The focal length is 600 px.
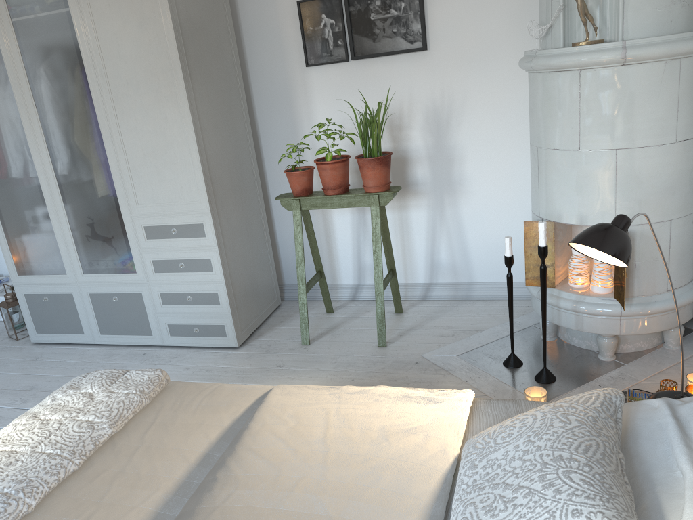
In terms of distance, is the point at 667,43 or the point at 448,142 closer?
the point at 667,43

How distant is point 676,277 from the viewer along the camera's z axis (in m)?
2.53

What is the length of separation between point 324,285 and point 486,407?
2.04m

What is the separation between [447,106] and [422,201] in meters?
0.54

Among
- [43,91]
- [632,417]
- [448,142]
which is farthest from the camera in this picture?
[43,91]

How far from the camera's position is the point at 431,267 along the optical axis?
141 inches

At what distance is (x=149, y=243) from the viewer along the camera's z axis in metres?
3.20

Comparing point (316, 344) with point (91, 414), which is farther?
point (316, 344)

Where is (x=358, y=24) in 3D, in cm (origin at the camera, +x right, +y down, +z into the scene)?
(6, -131, 320)

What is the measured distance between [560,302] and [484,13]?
4.93 ft

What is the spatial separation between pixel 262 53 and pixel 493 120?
1.35 m

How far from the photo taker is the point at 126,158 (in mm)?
3061

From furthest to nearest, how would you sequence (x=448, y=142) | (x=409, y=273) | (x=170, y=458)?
(x=409, y=273) → (x=448, y=142) → (x=170, y=458)

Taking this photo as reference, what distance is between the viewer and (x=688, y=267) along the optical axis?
2564mm

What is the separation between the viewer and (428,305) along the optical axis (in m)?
3.53

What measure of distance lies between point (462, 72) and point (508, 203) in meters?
0.75

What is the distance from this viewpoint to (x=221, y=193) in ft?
10.3

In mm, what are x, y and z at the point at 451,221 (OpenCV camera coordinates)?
(605, -287, 3450)

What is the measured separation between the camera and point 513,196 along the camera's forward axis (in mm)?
3301

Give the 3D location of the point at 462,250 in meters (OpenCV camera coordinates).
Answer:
(0.68, -0.12, 3.49)

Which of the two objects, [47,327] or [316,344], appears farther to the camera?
[47,327]

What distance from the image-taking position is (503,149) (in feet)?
10.6

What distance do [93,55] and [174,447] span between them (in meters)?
2.20
